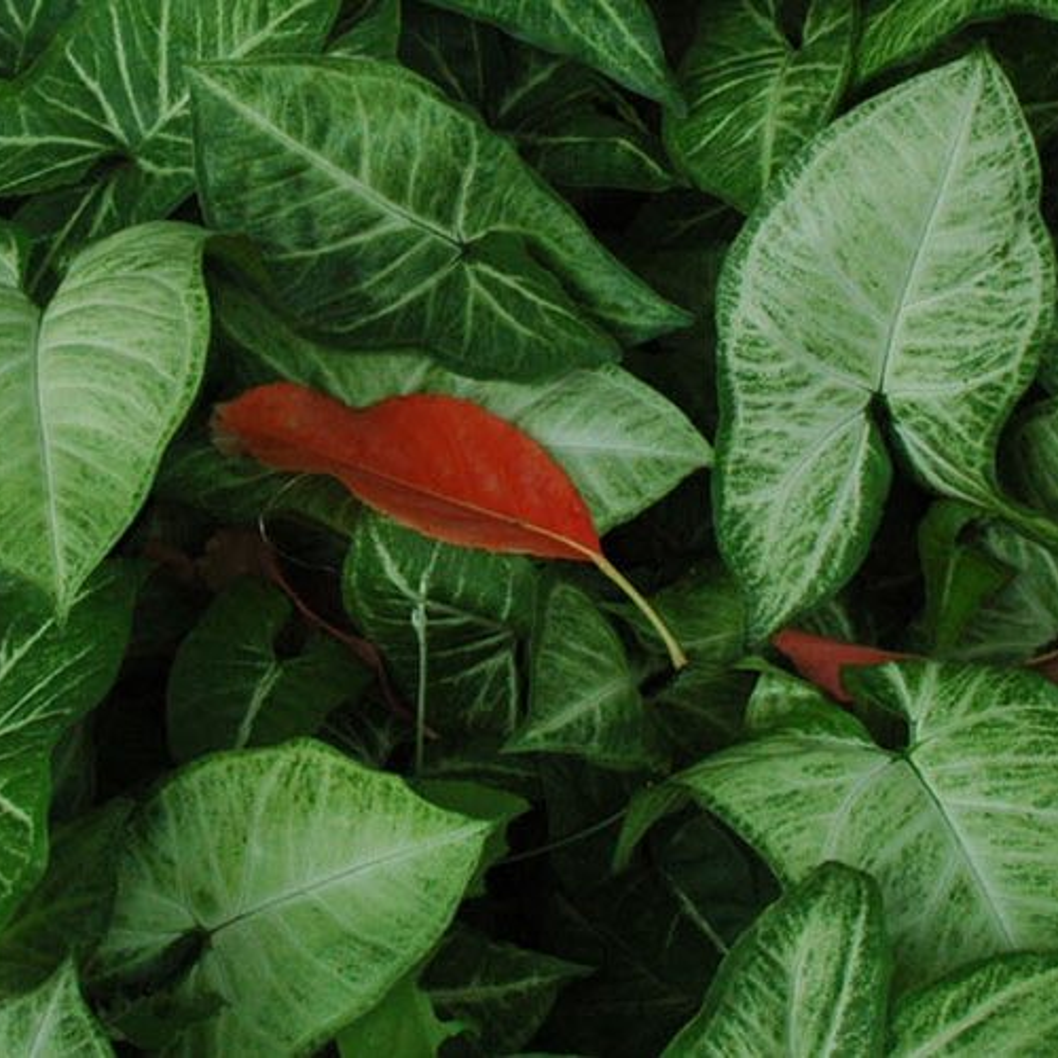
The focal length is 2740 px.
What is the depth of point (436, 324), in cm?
59.5
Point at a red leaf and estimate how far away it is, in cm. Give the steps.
Location: (430, 472)
Edges: (223, 405), (684, 659)
Size in the image = √((684 - 223)² + (659 - 405)²) = 526 px
Physical size ≈ 11.5 cm
Distance from the camera = focal length × physical size / size in the image = 2740 × 11.5 / 526 = 59.9 cm
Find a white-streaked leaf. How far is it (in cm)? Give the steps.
Location: (877, 329)
Edges: (754, 633), (987, 58)
Size in the image = √((987 - 754)² + (633 - 58)²) = 620 px
Physical size ≈ 13.0 cm
Distance from the camera = focal length × physical size / size in the image = 2740 × 13.0 / 620 = 57.5 cm
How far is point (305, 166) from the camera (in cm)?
57.7
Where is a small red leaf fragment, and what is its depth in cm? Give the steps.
Location: (828, 659)
Edges: (771, 644), (910, 657)
Size in the image = √((910 - 771)² + (657 - 644)²) = 140 px
Physical size ≈ 3.1 cm
Distance from the camera = focal length × physical size / size in the image = 2740 × 3.1 / 140 = 60.7 cm
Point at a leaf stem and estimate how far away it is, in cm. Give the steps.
Location: (642, 608)
Edges: (595, 551), (686, 665)
Size in the image = √((686 - 595)² + (665 - 551)²) = 146 px
Physical size ≈ 3.2 cm
Distance from the camera = focal length × physical size / size in the image = 2740 × 3.2 / 146 = 60.1 cm
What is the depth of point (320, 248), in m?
0.59
